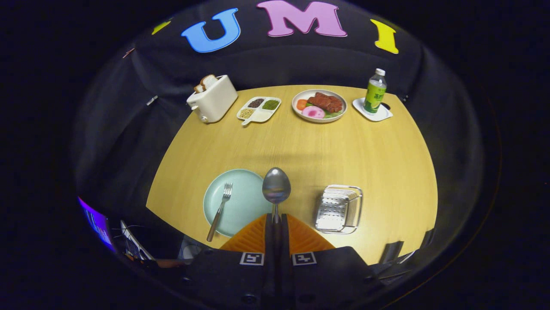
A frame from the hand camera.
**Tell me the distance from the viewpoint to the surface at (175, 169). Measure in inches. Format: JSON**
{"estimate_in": 18.4}

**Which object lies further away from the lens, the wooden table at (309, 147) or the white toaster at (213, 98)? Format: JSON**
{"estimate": "white toaster"}

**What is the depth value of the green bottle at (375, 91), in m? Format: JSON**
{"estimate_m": 0.302}

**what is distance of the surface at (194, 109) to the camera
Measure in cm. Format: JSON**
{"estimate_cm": 46.6}

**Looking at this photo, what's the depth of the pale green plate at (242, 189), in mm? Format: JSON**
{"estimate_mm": 362}

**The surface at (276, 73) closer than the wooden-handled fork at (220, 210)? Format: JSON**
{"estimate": false}

